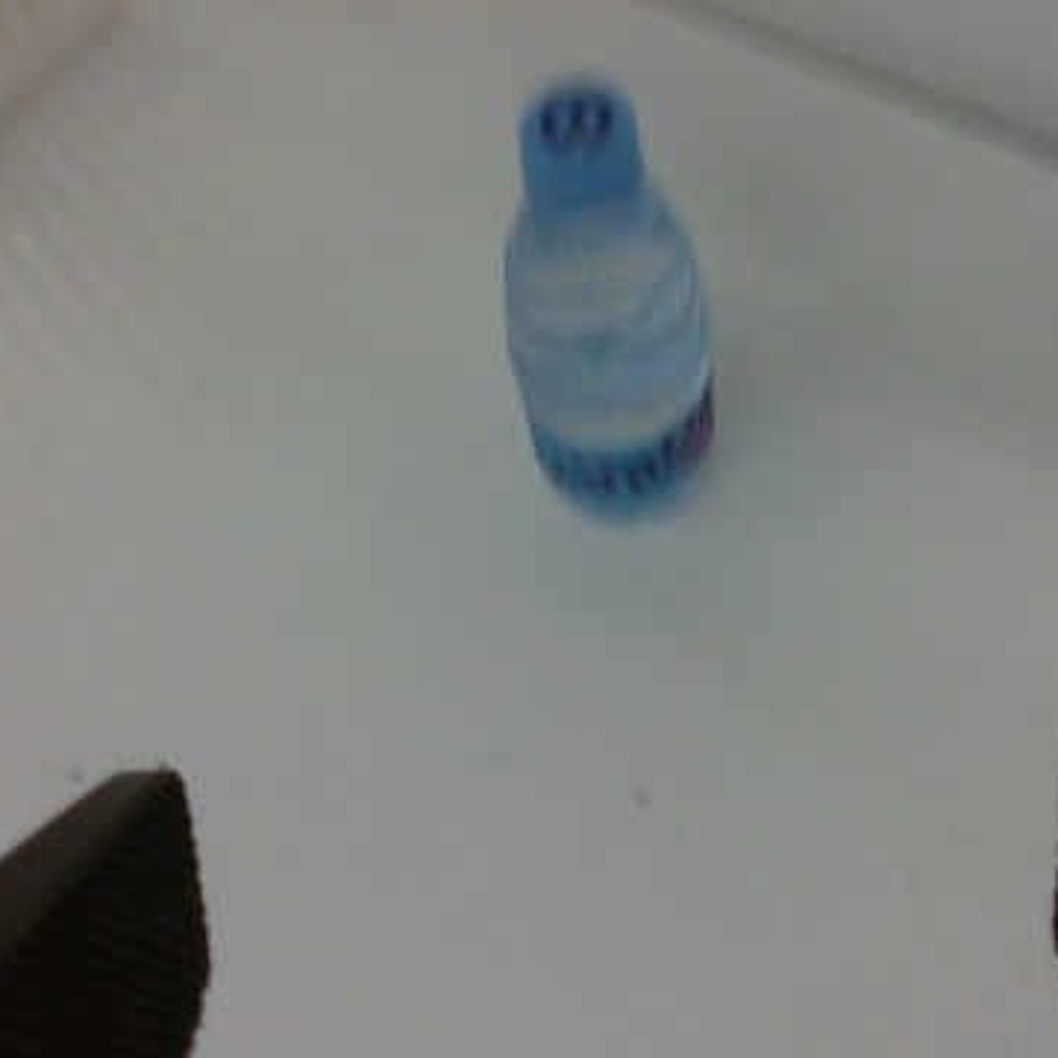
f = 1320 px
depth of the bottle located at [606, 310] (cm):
39
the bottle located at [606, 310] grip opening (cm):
6
